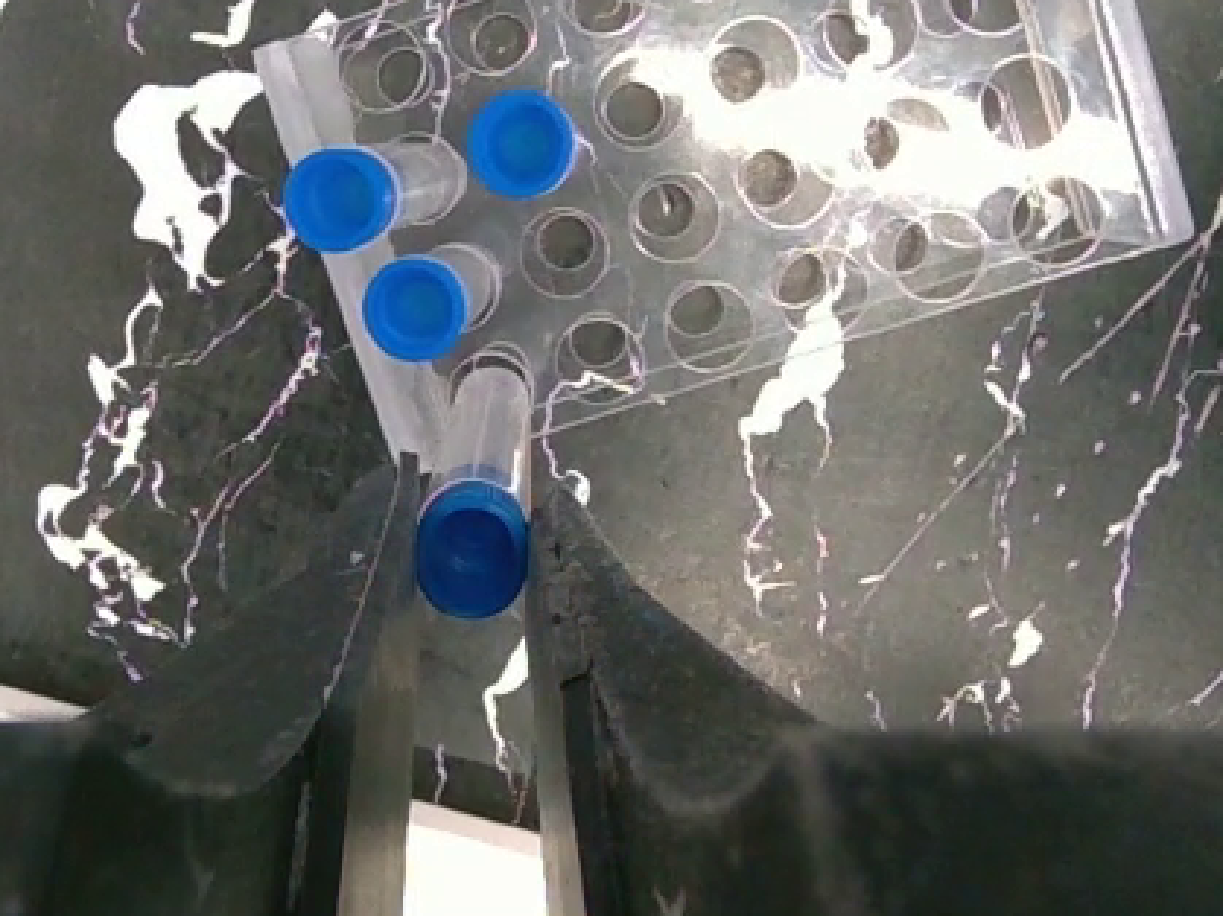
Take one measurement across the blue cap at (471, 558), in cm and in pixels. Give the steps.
Real span ≈ 1.4 cm
Edges: (466, 616), (480, 482)
Apparent span = sqrt((480 - 466)^2 + (616 - 482)^2) = 135 px
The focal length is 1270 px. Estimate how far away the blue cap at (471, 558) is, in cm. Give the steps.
Distance = focal length * real span / apparent span = 1270 * 1.4 / 135 = 13.2 cm
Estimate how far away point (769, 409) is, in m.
0.24
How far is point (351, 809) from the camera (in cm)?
7.2
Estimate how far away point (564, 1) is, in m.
0.23
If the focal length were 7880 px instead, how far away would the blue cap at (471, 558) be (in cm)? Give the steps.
Distance = focal length * real span / apparent span = 7880 * 1.4 / 135 = 81.7 cm
